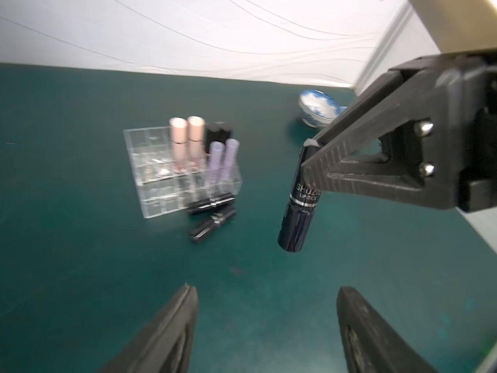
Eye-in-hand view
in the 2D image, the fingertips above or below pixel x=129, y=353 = Above.
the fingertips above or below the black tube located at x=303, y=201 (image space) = Below.
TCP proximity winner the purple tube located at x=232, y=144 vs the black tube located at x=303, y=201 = The black tube.
